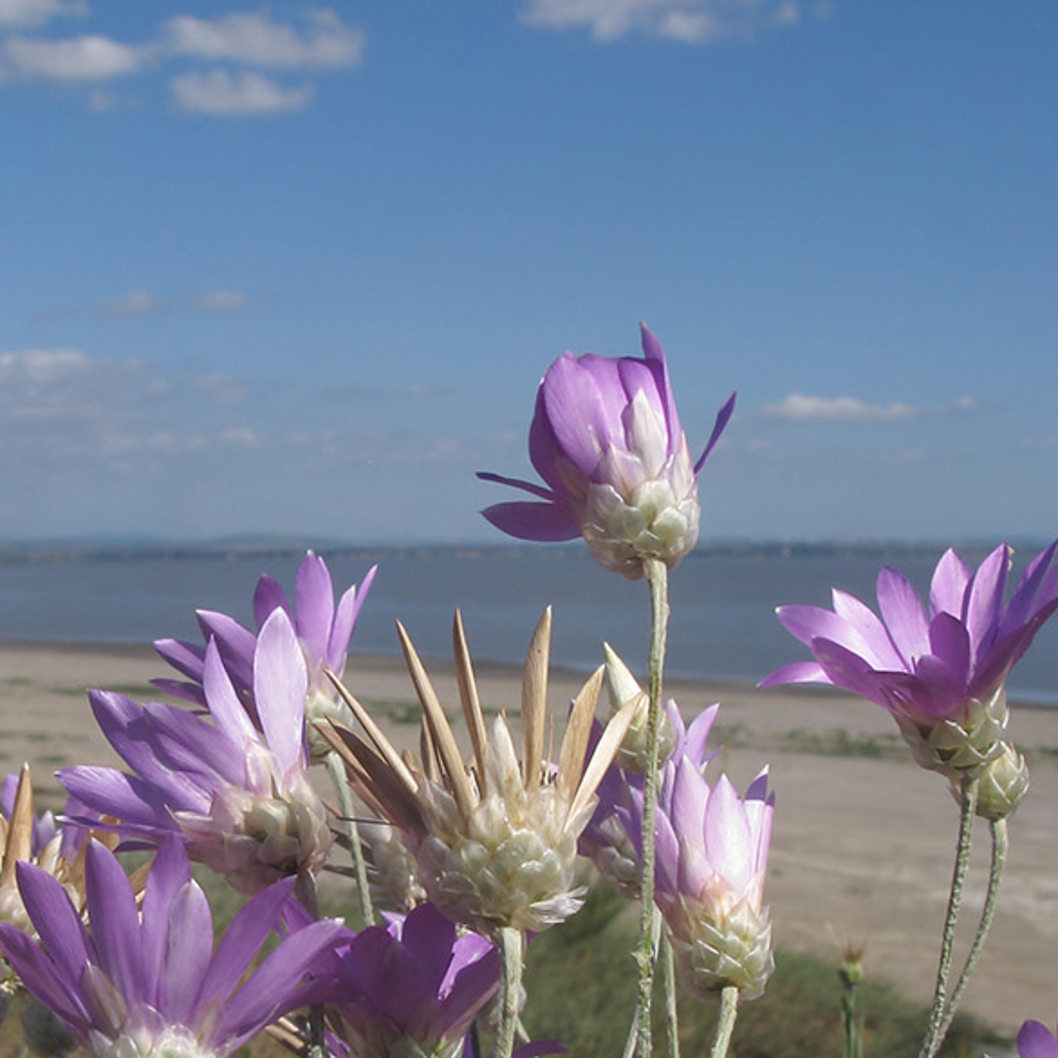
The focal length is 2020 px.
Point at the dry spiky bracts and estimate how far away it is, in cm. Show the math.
Position in the image: (488, 791)
Edge pixels: (403, 625), (547, 927)
Size in pixels = √((547 − 403)² + (927 − 625)²) = 335 px
Real size ≈ 3.9 cm
Depth = focal length × real size / size in pixels = 2020 × 3.9 / 335 = 23.5 cm
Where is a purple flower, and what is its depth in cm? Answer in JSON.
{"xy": [157, 983], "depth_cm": 22.9}
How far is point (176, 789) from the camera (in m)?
0.251
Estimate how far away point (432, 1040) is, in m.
0.251
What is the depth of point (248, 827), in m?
0.252
